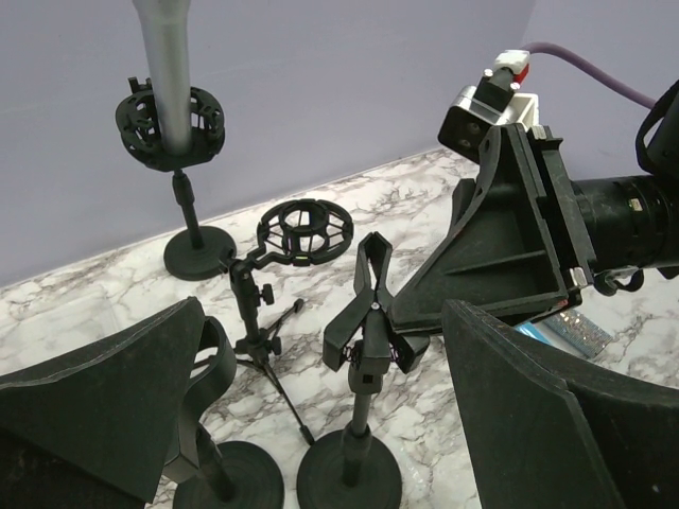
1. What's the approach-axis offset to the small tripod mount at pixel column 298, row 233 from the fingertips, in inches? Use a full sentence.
Projected onto the approach axis, the distance from the fingertips to the small tripod mount at pixel column 298, row 233 comes to 7.8 in.
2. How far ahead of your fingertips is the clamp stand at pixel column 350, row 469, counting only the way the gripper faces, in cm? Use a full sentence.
Ignoring sideways offset, the clamp stand at pixel column 350, row 469 is ahead of the fingertips along the gripper's axis by 1.6 cm.
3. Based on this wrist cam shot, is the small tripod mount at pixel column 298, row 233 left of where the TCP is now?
yep
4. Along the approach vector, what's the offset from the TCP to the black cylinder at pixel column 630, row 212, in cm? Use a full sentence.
The gripper's remaining advance to be level with the black cylinder at pixel column 630, row 212 is 7.9 cm.
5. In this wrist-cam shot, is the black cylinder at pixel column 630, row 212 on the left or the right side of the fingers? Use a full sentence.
To bring the tool in line with the black cylinder at pixel column 630, row 212, nudge it right.
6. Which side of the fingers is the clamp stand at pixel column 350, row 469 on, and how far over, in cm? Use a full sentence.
In the left-right direction, the clamp stand at pixel column 350, row 469 is displaced from the claw by 1.4 cm right.
